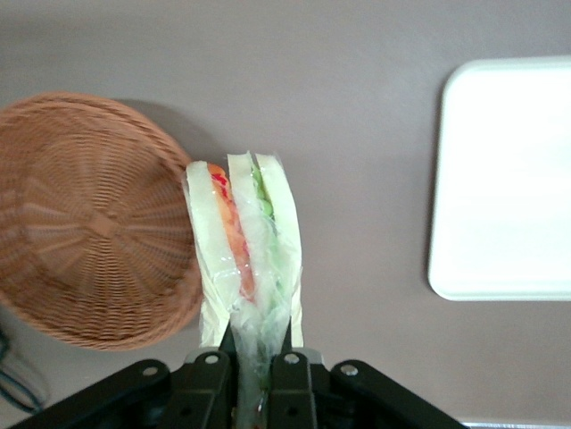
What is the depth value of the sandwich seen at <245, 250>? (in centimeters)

The depth is 15.0 cm.

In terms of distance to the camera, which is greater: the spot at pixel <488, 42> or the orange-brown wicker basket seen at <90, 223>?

It would be the orange-brown wicker basket seen at <90, 223>.

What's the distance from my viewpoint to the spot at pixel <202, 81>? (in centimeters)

Maybe 37.3 cm.

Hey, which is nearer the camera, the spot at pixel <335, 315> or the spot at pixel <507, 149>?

Going with the spot at pixel <507, 149>.

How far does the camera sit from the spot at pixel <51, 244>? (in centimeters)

I'd estimate 42.4 cm.

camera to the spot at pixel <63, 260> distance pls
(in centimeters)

I'd say 42.9 cm.

